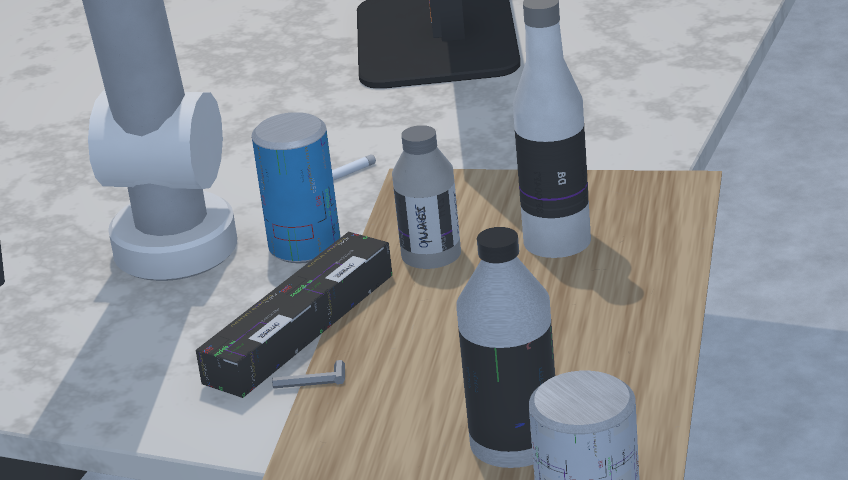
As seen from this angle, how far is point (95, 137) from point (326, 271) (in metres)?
0.238

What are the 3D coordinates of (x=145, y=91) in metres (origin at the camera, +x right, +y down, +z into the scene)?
(-0.238, -0.127, 1.763)

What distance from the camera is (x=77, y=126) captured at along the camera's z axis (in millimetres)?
2132

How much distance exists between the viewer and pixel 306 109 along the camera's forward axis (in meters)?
2.117

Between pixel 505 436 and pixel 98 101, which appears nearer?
pixel 505 436

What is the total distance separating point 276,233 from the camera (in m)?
1.837

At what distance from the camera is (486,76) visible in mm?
2139

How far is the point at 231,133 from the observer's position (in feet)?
6.843

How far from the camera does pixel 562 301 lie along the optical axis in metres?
1.748

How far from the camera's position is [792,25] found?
4106 millimetres

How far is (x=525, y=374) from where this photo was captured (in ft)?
4.961

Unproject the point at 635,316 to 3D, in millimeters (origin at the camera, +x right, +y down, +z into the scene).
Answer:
(176, 64, 1717)

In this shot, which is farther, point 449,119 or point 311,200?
point 449,119

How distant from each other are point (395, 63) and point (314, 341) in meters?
0.516

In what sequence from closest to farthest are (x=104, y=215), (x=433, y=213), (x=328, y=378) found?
1. (x=328, y=378)
2. (x=433, y=213)
3. (x=104, y=215)

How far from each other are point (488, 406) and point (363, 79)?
0.692 metres

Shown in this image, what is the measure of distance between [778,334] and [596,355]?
1.539 metres

